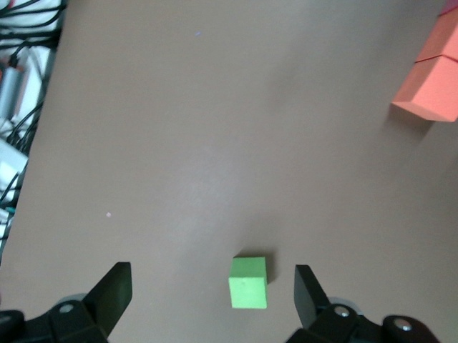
**Question:** How far forward of the tool tip is the green cube at pixel [247, 284], along the tool axis, in cm? Tell me briefly.
**Answer:** 27.8 centimetres ahead.

**Question:** Does aligning the hand with the green cube at pixel [247, 284] involve moving right? Reply YES or NO.
**Answer:** YES

**Question:** Which way in the onboard image, up or down, gets the tool pointing at the green cube at pixel [247, 284]? Tell me briefly.
**Answer:** Needs to go down.

